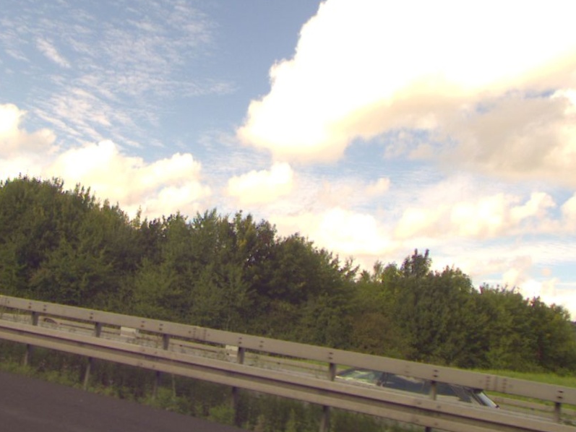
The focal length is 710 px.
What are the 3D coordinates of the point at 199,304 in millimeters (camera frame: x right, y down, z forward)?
(-6984, 6642, 55480)

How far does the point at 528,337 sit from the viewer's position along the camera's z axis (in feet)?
217

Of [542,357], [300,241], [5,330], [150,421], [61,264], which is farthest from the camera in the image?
[542,357]

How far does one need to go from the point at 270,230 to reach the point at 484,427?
51.9 meters

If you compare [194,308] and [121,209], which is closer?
[194,308]

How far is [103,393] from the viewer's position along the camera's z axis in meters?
10.4

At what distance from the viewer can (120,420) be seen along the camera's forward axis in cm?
784

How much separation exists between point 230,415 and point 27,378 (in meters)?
3.17

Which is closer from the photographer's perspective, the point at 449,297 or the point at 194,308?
the point at 194,308

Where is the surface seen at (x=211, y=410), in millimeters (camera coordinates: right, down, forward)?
(-1074, 2643, 9866)

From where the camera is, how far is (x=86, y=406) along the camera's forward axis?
8.47 metres

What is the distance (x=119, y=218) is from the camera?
7670 centimetres

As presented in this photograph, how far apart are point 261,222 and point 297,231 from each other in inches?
120

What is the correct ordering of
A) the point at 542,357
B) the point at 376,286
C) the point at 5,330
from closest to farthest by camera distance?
1. the point at 5,330
2. the point at 542,357
3. the point at 376,286

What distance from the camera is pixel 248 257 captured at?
2384 inches

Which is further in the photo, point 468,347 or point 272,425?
point 468,347

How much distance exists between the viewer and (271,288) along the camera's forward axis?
62.9 m

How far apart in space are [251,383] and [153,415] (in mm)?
1495

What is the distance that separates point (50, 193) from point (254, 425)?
58340 millimetres

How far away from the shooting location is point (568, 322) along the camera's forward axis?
76.8 metres

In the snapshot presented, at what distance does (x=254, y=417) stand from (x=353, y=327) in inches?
1964

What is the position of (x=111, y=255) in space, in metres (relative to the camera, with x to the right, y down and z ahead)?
(-15.46, 3.25, 61.20)

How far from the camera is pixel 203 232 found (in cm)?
5885
